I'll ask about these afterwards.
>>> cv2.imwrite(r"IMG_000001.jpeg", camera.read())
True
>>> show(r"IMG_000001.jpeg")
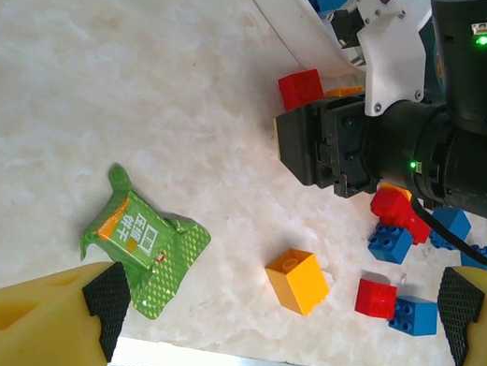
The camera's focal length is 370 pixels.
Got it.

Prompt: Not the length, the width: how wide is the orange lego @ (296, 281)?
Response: I'd say 4.3 centimeters.

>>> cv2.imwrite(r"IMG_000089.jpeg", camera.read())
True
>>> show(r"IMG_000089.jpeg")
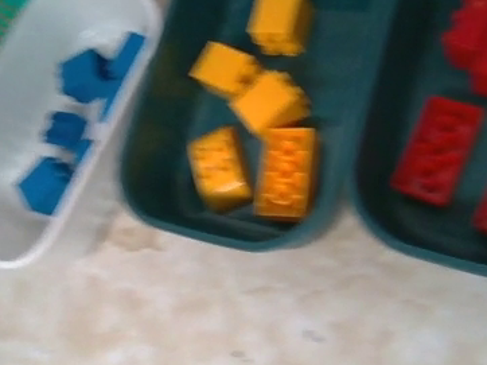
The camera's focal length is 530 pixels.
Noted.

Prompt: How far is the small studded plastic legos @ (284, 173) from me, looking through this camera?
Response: Close to 37.1 centimeters.

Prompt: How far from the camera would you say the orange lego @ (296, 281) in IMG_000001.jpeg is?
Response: 28.8 centimeters from the camera.

